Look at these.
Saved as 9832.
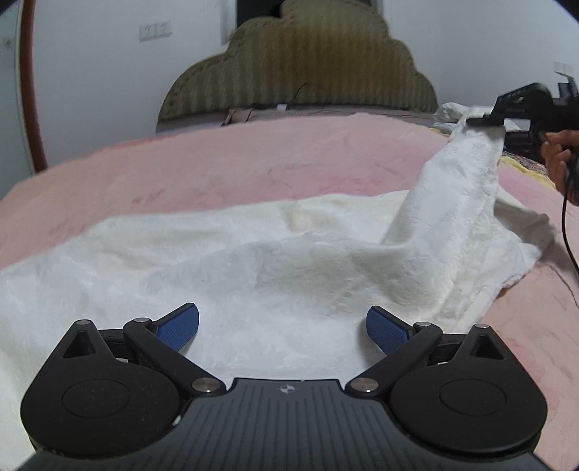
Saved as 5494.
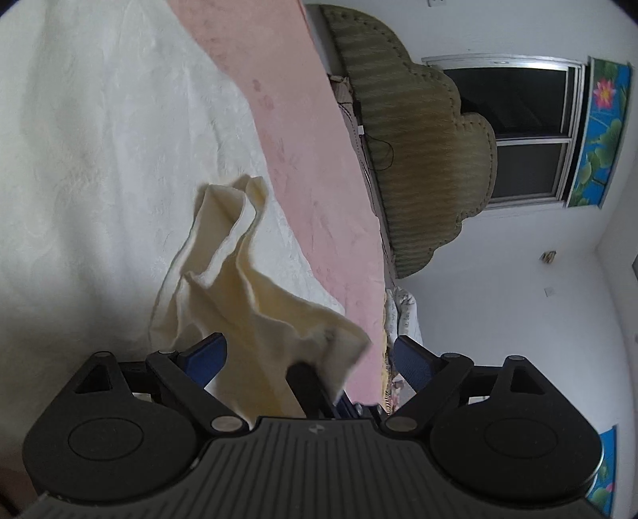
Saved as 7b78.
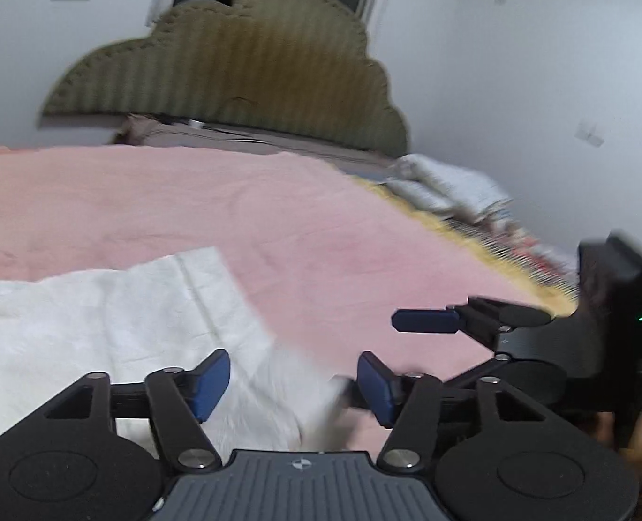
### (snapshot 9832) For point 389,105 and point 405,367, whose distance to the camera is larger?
point 389,105

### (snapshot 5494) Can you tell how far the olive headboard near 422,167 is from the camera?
around 162.8 centimeters

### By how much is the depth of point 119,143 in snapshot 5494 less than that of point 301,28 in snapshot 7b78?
132.3 centimeters

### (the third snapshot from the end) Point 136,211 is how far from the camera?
around 29.0 centimeters

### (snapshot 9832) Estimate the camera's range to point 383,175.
around 37.7 centimeters

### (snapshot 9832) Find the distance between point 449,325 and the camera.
around 13.5 centimeters

